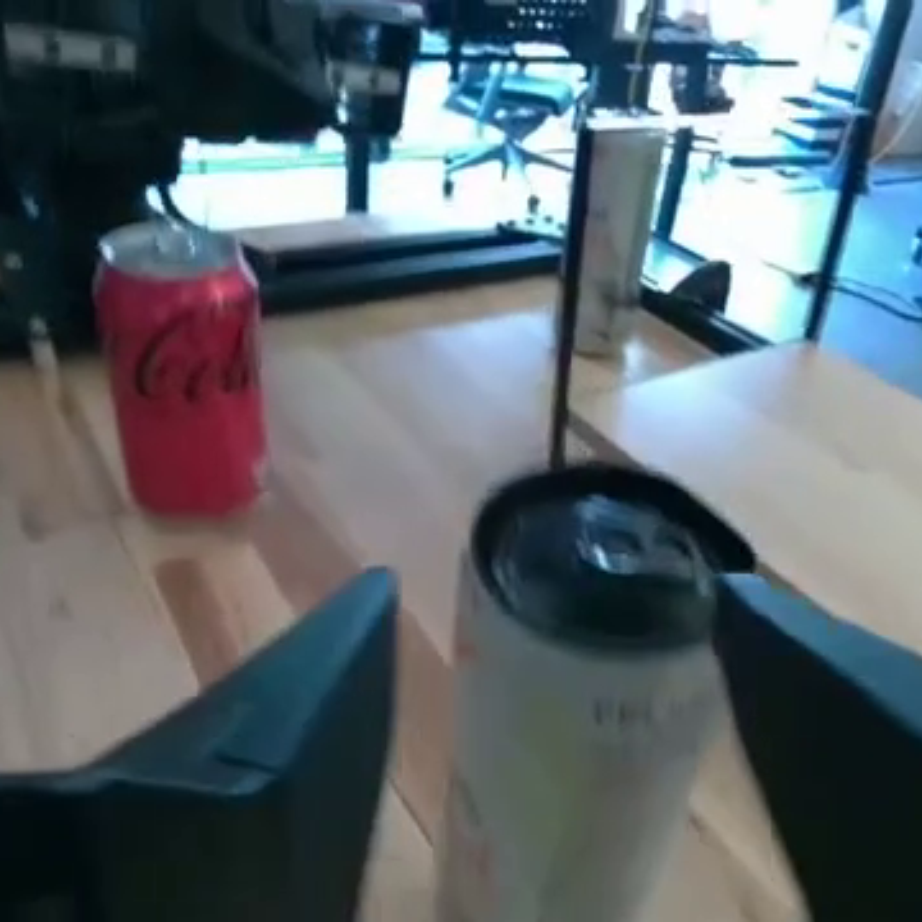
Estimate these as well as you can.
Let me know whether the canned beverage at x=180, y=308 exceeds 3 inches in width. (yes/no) no
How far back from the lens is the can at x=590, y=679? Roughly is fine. about 5 inches
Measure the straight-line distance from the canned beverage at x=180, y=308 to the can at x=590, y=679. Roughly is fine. about 10 inches
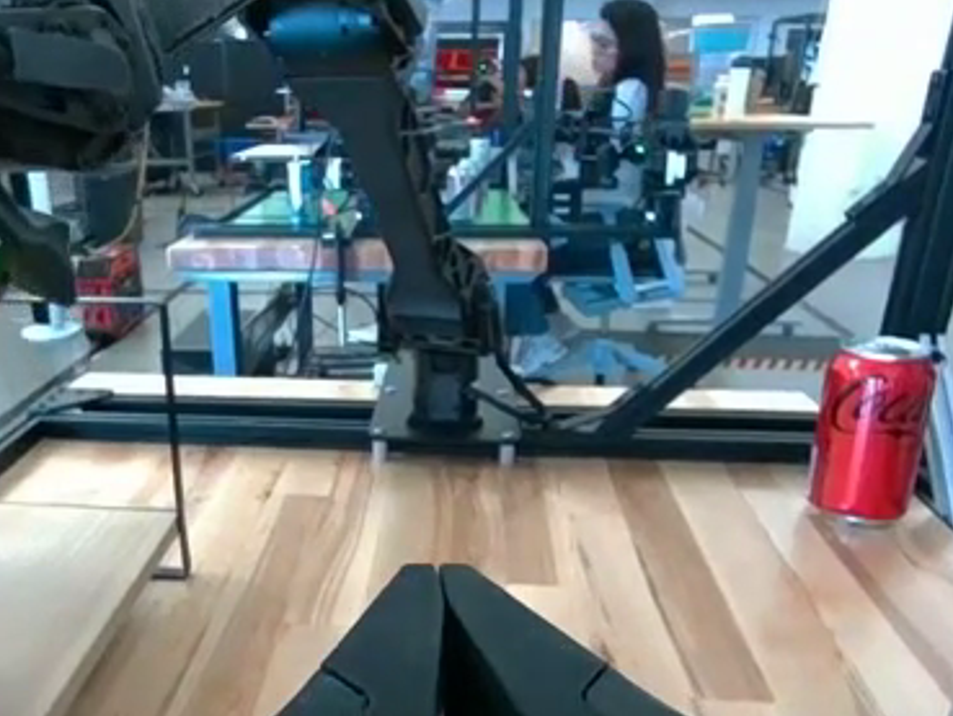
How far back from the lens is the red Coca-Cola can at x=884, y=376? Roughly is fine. about 22 inches
